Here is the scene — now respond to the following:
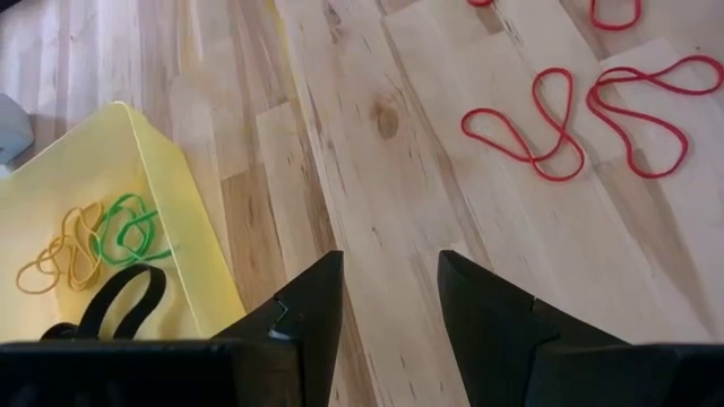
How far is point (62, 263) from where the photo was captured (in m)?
0.336

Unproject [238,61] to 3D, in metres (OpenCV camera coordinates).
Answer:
(-0.124, -0.143, 0.358)

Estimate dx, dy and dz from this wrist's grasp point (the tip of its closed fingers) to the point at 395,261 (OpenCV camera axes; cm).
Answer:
(1.1, 1.9, 14.8)

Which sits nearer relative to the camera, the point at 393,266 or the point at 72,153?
the point at 393,266

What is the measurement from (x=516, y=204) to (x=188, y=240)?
0.749ft

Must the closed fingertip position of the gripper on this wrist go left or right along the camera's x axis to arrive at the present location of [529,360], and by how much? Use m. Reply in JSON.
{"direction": "right", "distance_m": 0.017}

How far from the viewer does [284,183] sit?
0.991 feet

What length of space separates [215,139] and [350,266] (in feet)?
0.589

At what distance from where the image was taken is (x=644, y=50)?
0.821ft

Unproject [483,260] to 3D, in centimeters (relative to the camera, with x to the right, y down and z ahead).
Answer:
(7.8, 3.6, 24.2)

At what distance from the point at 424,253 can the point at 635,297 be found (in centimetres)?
12.6

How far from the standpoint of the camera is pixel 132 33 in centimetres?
41.9

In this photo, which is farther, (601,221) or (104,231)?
(104,231)

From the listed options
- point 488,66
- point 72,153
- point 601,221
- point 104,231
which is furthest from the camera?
point 104,231

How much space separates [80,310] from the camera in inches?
12.53

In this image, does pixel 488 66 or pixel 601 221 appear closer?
pixel 601 221

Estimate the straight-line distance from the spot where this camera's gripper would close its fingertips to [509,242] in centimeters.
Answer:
15.6

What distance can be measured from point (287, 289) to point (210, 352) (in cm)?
4.5

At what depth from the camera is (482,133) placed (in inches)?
10.49

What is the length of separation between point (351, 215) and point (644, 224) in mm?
189

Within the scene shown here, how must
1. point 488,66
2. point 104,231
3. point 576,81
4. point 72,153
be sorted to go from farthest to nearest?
point 104,231 → point 72,153 → point 488,66 → point 576,81

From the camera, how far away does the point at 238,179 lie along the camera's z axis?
0.317m

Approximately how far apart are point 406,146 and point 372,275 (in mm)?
101

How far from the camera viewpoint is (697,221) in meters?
0.214

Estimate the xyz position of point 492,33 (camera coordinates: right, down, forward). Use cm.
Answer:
(10.1, -13.7, 28.8)

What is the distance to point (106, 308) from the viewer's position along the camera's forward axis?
307 mm

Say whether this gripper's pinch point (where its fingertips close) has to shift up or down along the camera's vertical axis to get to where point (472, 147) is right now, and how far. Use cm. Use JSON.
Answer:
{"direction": "up", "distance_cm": 6.2}
